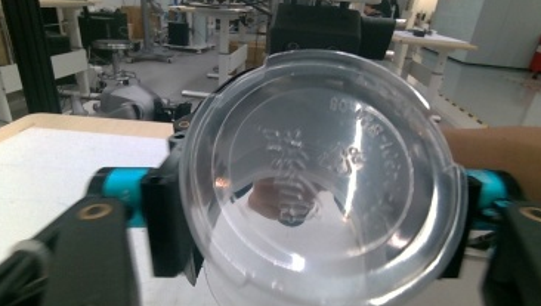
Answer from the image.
depth order the point at column 393, row 303 vs the point at column 114, row 141 - farther:
point at column 114, row 141
the point at column 411, row 167 camera distance (meters):
0.084
the point at column 364, row 169 distance from viewpoint (meters):
0.083
